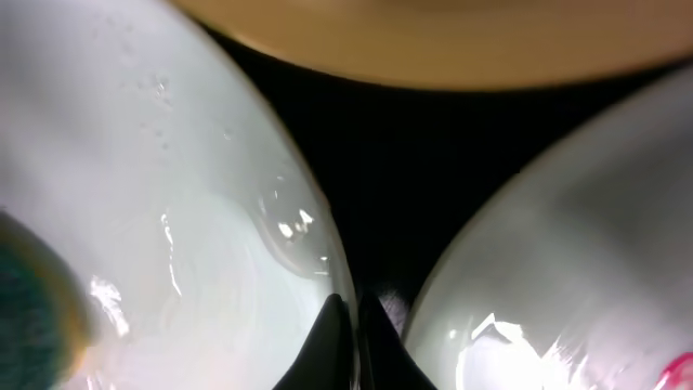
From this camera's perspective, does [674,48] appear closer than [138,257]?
Yes

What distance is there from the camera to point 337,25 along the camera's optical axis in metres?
0.082

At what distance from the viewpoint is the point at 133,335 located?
125mm

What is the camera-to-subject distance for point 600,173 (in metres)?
0.081

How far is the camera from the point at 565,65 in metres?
0.077

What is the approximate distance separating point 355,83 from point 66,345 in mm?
141

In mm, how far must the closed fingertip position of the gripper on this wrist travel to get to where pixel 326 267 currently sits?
16

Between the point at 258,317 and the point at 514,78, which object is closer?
the point at 514,78

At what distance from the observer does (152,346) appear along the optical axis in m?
0.125

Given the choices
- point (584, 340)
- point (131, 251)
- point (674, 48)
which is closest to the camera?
point (674, 48)

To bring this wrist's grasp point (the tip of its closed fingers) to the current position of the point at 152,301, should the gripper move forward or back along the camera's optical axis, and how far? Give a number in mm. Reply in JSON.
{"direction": "forward", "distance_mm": 25}

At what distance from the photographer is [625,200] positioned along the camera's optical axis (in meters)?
0.081

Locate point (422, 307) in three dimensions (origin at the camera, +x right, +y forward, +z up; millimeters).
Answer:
(23, 100, -32)

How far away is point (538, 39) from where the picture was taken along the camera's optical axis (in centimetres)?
7.7

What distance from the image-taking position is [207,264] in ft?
0.363

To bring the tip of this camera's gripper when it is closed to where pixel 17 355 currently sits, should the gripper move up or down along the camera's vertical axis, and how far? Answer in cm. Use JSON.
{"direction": "down", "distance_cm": 2.5}

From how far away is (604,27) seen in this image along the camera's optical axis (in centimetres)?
7.4

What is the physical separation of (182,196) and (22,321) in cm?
8.5

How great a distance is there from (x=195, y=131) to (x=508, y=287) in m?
0.095

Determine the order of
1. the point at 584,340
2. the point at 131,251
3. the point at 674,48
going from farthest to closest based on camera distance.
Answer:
the point at 131,251 → the point at 584,340 → the point at 674,48

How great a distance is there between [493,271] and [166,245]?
3.86 inches

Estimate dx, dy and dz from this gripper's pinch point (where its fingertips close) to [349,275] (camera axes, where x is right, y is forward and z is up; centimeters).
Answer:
(0.2, 0.8, 1.1)

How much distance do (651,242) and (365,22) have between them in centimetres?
8.6

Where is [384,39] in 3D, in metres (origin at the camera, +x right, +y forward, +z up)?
(0.010, 0.082, 0.036)

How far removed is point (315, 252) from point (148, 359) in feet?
0.263

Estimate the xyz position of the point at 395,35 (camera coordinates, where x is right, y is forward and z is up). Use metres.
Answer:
(0.012, 0.081, 0.037)

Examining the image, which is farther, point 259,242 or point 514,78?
point 259,242
